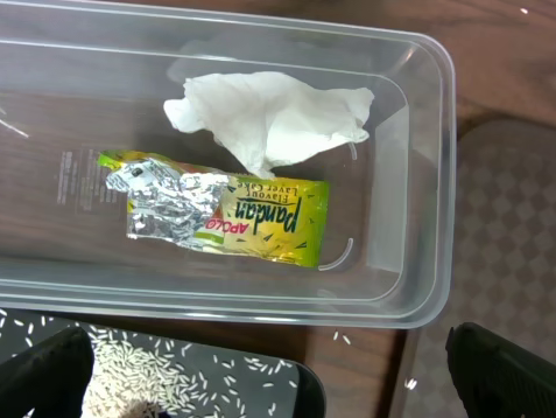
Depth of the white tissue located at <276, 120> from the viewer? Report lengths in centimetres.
20.7 centimeters

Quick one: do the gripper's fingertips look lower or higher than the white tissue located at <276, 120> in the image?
lower

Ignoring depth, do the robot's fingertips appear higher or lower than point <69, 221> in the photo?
lower

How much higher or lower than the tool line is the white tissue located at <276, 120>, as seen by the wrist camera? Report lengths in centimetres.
2.5 centimeters up

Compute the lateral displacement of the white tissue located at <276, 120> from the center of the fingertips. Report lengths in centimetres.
0.3 centimeters to the right

